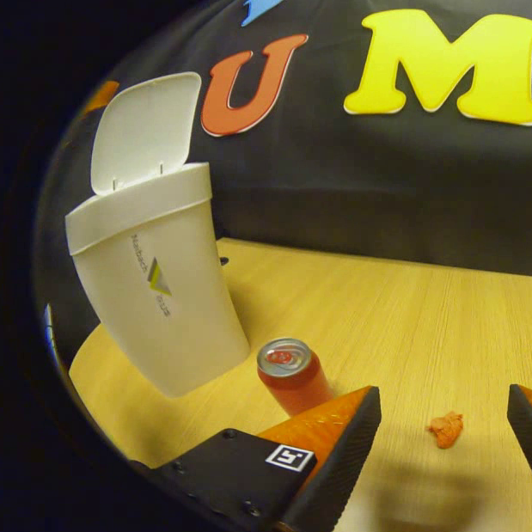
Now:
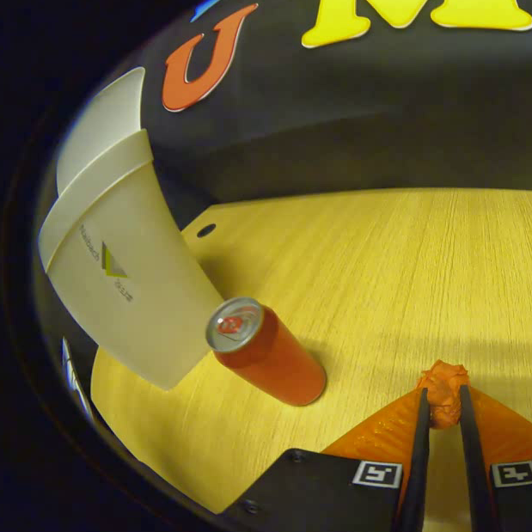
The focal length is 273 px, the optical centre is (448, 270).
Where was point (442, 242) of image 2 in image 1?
[437, 314]
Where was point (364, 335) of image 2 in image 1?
[370, 382]
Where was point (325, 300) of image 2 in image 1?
[336, 350]
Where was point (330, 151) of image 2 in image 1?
[350, 218]
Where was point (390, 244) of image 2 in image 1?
[394, 310]
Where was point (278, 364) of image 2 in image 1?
[311, 395]
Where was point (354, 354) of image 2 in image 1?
hidden
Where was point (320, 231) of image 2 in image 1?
[332, 288]
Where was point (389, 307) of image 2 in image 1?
[392, 362]
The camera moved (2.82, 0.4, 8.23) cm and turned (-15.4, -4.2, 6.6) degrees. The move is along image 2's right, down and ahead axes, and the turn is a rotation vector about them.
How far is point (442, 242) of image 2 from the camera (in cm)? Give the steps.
Match in image 1: (437, 314)
Lens distortion: too large to triangulate
Depth by eye ≈ 40.5 cm
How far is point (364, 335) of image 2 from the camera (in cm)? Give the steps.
Match in image 1: (370, 382)
Lens distortion: too large to triangulate
Depth by eye ≈ 28.2 cm
